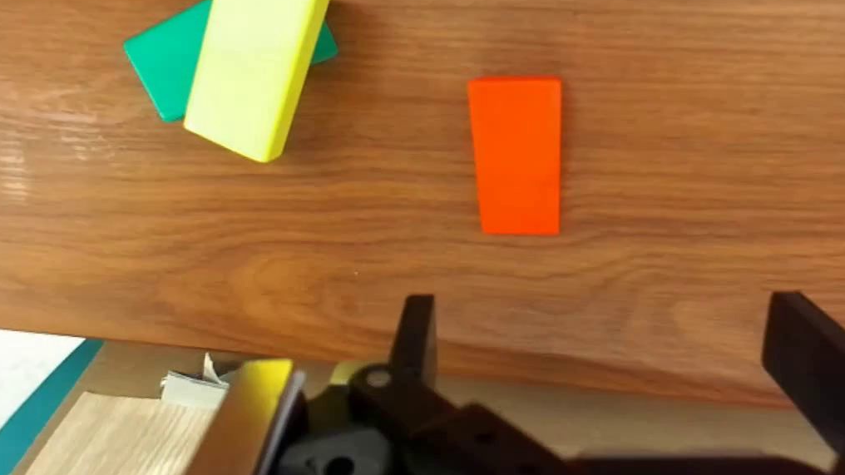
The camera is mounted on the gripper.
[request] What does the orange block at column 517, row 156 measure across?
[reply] Around 31 mm, I'd say.
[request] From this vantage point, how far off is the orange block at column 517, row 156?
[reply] Its depth is about 213 mm.
